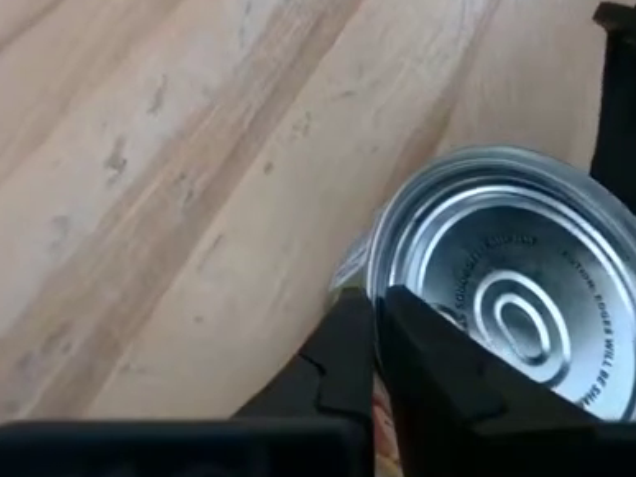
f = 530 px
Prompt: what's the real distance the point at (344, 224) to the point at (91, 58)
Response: 6.7 centimeters

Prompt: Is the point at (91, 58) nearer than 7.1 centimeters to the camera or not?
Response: no

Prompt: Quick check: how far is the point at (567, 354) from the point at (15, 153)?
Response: 12.3 centimeters

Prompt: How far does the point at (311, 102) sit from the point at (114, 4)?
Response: 5.0 centimeters

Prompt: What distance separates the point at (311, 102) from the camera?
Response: 13.0 centimeters

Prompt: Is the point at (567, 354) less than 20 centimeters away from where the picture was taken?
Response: yes

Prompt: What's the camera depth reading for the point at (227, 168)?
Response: 11.8 centimeters

